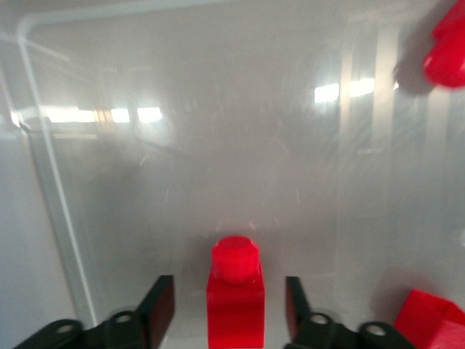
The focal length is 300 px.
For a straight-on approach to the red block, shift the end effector 0 cm to the right and 1 cm up.
